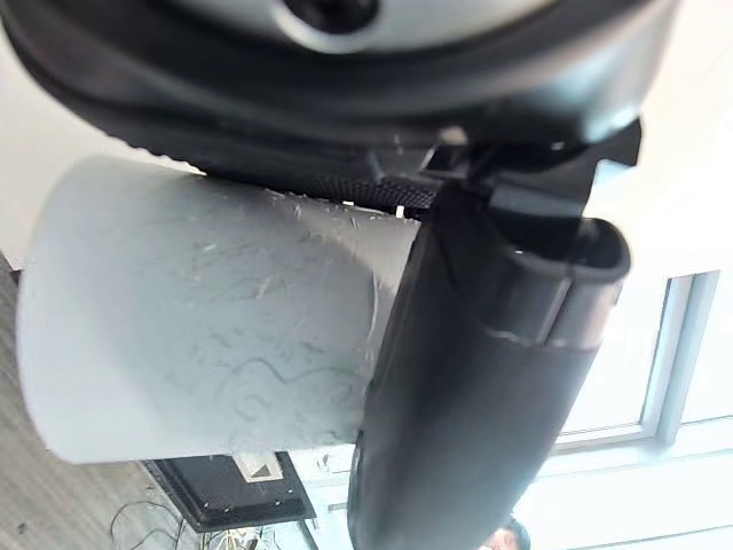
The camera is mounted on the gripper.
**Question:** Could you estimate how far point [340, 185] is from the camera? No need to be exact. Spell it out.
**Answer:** eighty-one millimetres

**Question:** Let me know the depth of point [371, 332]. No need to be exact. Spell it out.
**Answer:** eighty-seven millimetres

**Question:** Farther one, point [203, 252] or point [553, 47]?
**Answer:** point [203, 252]

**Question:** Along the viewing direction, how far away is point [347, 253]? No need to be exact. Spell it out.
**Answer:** eighty-nine millimetres

